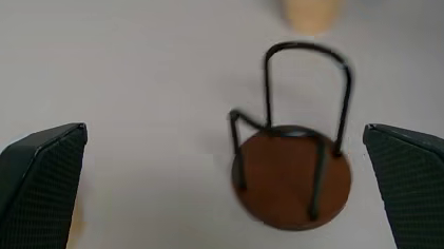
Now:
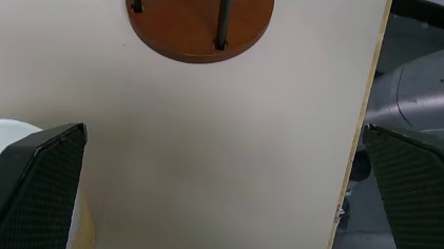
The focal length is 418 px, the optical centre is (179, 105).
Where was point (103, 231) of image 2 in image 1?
out of view
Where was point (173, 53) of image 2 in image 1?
[272, 224]
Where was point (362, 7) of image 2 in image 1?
hidden
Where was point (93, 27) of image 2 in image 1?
[204, 202]
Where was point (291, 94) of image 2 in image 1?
out of view
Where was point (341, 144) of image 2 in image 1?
out of view
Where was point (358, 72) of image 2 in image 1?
hidden
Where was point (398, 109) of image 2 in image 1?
out of view
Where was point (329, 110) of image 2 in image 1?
out of view
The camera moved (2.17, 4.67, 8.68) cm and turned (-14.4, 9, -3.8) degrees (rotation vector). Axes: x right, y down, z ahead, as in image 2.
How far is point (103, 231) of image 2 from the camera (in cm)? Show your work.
Match in image 1: out of view, so can't triangulate
Depth by eye ≈ 23.9 cm
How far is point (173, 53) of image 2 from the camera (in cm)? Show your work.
Match in image 1: (272, 224)
Lens distortion: small
Corrected for the turn = (272, 224) rotated by (14.4, -9, 3.8) degrees = (198, 118)
Disparity in y = 118 − 53 = 65 px
Pixels from centre = 118 − 105 = 13 px
Depth = (focal length × move down − pixels from centre × move ahead) / disparity = (418 × 4.67 − 13 × 8.68) / 65 = (1952.06 − 112.84) / 65 = 1839.22 / 65 = 28.3 cm
